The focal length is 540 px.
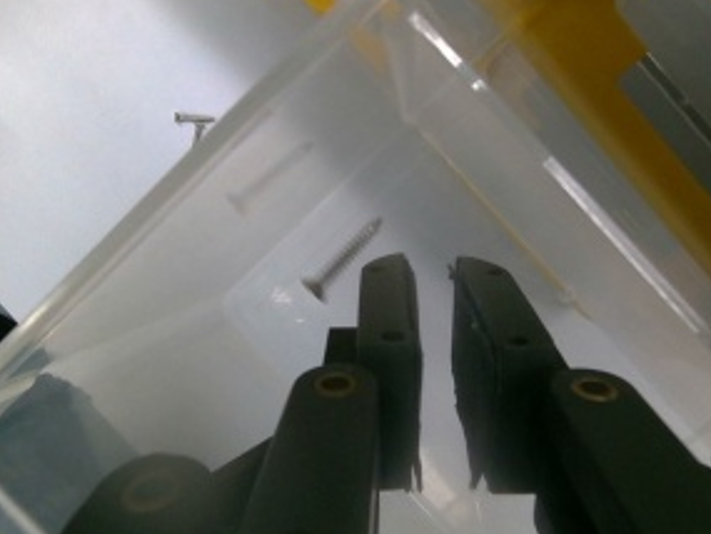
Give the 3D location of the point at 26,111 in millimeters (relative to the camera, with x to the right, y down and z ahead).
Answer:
(-213, -101, 360)

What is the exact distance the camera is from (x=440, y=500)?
0.36m

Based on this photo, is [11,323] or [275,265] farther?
[11,323]

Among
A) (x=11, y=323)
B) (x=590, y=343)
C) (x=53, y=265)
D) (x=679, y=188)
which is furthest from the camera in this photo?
(x=11, y=323)

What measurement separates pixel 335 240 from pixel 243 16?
0.15 metres

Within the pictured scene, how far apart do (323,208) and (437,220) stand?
73mm

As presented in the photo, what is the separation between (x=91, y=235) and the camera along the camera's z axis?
364 millimetres

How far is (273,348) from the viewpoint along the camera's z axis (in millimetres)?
361

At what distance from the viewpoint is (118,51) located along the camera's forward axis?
35.3cm

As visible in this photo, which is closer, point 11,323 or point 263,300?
point 263,300

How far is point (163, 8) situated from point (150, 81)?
46 mm

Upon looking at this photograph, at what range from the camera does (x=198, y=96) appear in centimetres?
35.1

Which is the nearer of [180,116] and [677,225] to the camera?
[677,225]

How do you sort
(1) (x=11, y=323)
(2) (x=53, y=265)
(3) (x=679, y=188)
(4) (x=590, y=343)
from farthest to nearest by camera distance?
(1) (x=11, y=323) → (2) (x=53, y=265) → (4) (x=590, y=343) → (3) (x=679, y=188)

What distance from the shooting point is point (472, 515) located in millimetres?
355

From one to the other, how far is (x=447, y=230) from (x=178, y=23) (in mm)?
215

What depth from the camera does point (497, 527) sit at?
13.97 inches

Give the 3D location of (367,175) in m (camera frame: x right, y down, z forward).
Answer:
(0.008, -0.057, 0.341)

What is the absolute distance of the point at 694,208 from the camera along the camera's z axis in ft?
0.41

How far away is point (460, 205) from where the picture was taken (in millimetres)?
338

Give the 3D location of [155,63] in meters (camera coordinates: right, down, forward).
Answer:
(-0.127, -0.130, 0.352)

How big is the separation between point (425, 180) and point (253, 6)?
6.08 inches

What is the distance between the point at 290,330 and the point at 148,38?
0.21 meters
